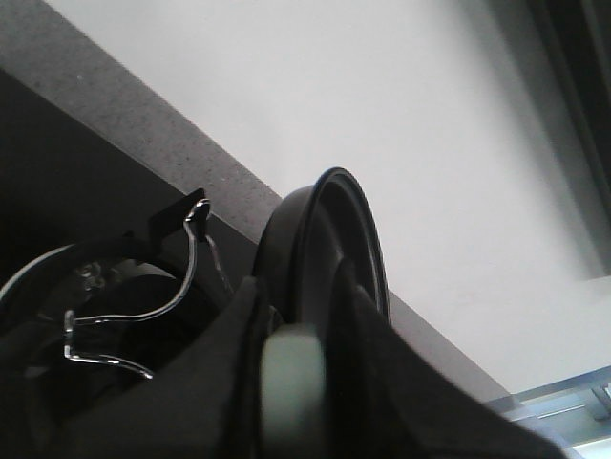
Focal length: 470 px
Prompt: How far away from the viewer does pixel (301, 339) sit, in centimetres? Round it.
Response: 10 centimetres.

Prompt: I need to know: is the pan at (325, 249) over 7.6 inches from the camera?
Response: Yes.

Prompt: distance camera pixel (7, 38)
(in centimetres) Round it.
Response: 32 centimetres.

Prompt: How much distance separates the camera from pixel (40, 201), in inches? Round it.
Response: 11 inches.

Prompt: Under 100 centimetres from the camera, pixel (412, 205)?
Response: Yes.

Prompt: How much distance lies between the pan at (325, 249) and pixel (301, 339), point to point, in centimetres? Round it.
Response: 15 centimetres.

